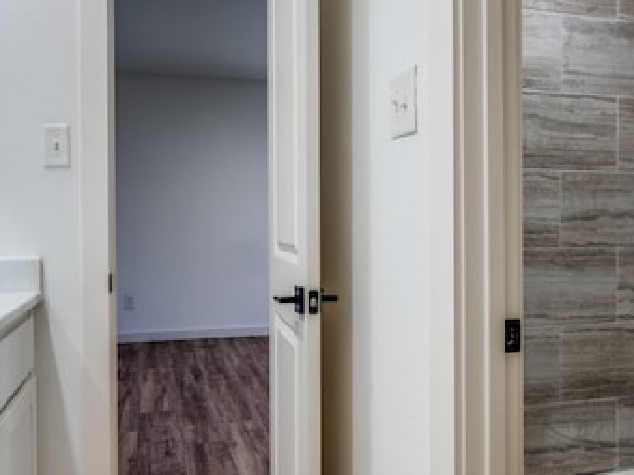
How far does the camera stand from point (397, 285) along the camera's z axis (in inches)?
44.7

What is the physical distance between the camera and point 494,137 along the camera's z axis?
879 millimetres

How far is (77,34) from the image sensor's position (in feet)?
5.26

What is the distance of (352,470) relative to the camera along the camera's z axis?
144cm

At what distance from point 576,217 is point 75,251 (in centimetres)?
181

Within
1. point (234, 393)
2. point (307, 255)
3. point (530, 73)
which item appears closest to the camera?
point (307, 255)

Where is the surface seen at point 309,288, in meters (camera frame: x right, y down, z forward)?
(-0.02, 0.12, 1.29)

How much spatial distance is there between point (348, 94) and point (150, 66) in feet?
12.0

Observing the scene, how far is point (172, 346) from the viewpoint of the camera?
15.5 feet

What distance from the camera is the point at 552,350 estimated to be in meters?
2.15

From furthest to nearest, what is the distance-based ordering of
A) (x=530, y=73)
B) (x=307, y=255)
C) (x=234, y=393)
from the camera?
(x=234, y=393)
(x=530, y=73)
(x=307, y=255)

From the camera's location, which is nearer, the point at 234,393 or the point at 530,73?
the point at 530,73

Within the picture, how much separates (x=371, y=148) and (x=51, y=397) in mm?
1211

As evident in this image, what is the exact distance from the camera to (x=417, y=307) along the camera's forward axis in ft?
3.43

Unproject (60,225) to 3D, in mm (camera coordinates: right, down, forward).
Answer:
(-780, -39, 1631)

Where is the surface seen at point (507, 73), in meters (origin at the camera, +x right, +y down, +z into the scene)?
(0.31, -0.26, 0.88)

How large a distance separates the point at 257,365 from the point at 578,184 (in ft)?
9.01

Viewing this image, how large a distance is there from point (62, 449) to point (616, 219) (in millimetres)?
2126

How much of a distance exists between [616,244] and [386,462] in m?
1.48

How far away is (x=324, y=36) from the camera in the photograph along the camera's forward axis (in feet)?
5.19

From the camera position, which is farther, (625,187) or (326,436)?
(625,187)

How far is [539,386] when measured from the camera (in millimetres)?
2125

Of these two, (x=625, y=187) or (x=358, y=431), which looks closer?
(x=358, y=431)
